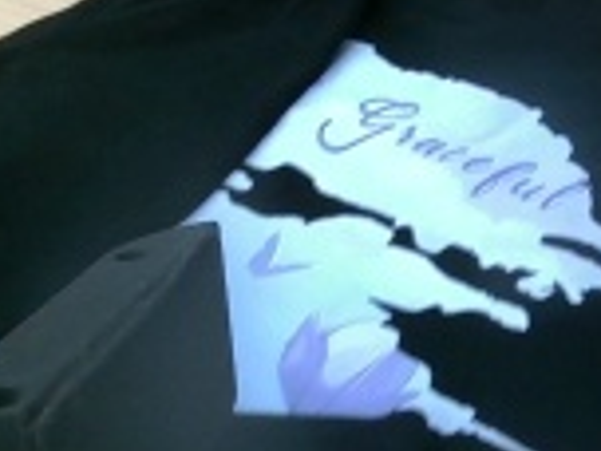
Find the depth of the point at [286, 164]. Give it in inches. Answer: 10.6 in
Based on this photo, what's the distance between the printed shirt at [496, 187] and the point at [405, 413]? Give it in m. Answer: 0.074 m
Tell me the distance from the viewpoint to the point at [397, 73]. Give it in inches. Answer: 11.2 in
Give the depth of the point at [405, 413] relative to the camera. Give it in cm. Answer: 20.2 cm
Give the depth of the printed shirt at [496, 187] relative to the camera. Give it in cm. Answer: 24.1 cm
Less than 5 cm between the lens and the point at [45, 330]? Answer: nope
